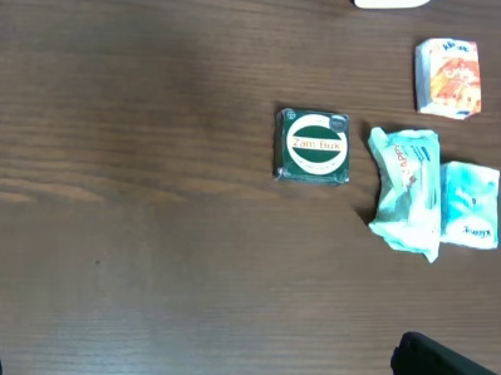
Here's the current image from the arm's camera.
From this photo, how wide is the dark green Zam-Buk tin?
Answer:
About 2.5 inches.
How far back from the lens is the teal packet at x=406, y=151?
Answer:
About 14.5 inches.
